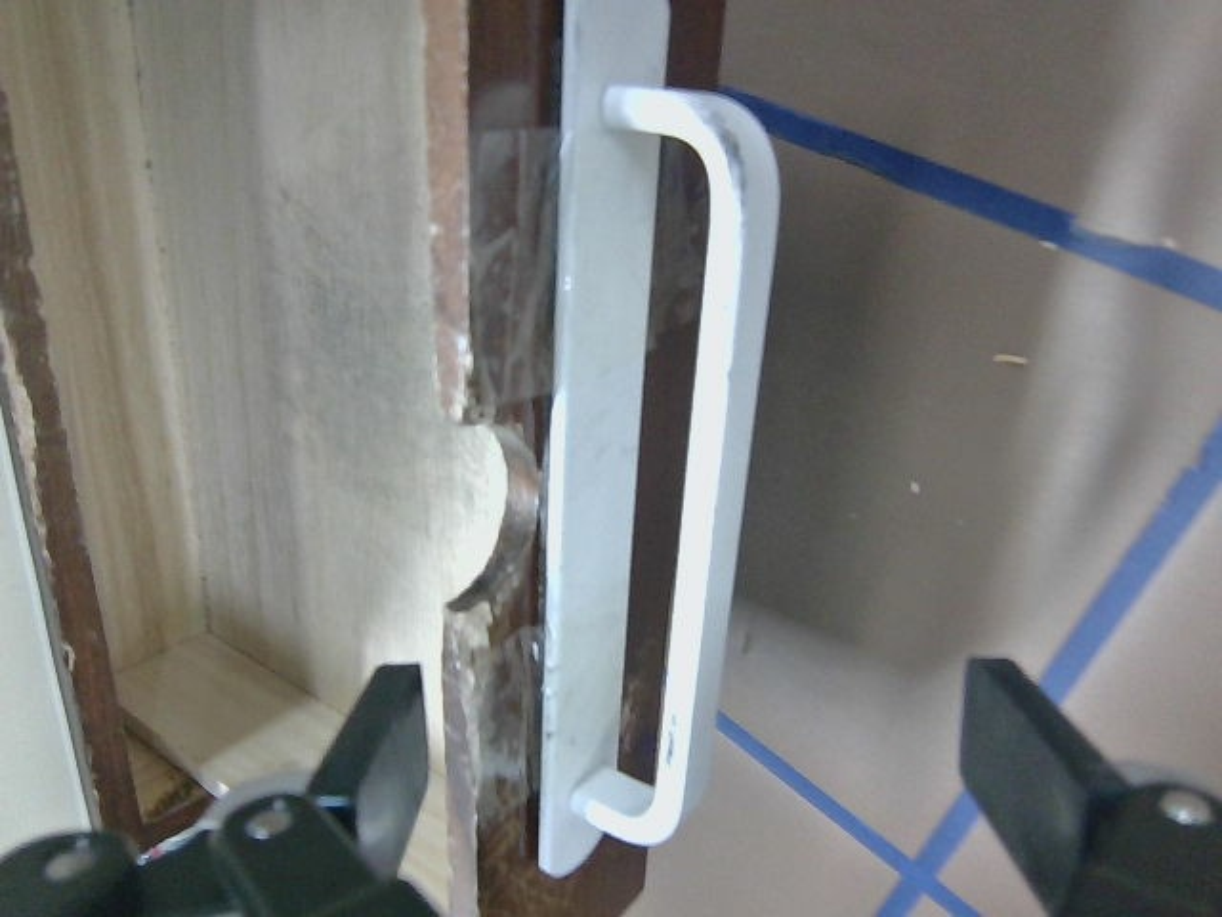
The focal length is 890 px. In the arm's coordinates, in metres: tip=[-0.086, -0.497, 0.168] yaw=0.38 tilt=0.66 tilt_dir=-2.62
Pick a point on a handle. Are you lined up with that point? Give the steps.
Handle: at (631, 810)
Spot straight below the gripper: (990, 454)
Error right in the image ≈ -0.029 m
Error up in the image ≈ -0.055 m
Image right, in the arm's axes = (cos(yaw), sin(yaw)) = (cos(0.38), sin(0.38)) = (0.929, 0.371)
Image up, in the arm's axes = (-sin(yaw), cos(yaw)) = (-0.371, 0.929)
Move = error right × image right + error up × image up = -0.029 × (0.929, 0.371) + (-0.055) × (-0.371, 0.929) = (-0.007, -0.062) m
Target = tip + move = (-0.086, -0.497) + (-0.007, -0.062) = (-0.093, -0.559) m
Length of the move = √((-0.007)² + (-0.062)²) = 0.062 m
Lined up (within 0.02 m)? 0.062 ≥ 0.02, so no
